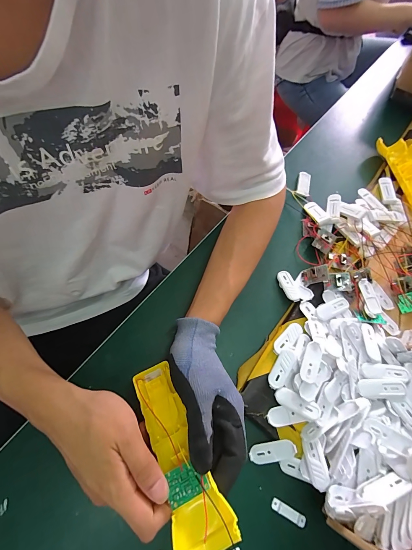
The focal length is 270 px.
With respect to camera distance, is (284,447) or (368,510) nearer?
(368,510)

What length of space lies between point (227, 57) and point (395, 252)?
14.28 inches

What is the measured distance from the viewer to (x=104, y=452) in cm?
21.9

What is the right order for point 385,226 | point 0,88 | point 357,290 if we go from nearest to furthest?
point 0,88
point 357,290
point 385,226

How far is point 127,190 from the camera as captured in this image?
1.036 feet

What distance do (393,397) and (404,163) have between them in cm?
42.8

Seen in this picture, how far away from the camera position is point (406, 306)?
37.2 cm

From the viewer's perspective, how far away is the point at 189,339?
0.915 ft

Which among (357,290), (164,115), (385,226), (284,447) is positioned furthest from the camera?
(385,226)

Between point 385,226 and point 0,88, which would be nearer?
point 0,88

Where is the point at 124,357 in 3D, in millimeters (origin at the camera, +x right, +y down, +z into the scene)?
(-99, 100, 322)

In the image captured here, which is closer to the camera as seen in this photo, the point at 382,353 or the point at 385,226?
the point at 382,353

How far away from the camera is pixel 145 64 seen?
212 millimetres

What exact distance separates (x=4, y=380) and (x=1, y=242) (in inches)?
5.84

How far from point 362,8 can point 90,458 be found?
1180mm

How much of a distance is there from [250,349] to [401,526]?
203 mm

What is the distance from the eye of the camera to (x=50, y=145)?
0.250 metres

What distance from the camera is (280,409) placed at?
0.979 ft

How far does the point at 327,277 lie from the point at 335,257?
4.3 centimetres

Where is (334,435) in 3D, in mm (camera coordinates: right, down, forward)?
(135, 169, 281)

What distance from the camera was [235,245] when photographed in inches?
13.16

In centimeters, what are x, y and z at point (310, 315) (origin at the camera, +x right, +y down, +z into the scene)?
(13.8, 5.4, 35.1)

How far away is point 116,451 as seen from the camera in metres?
0.221
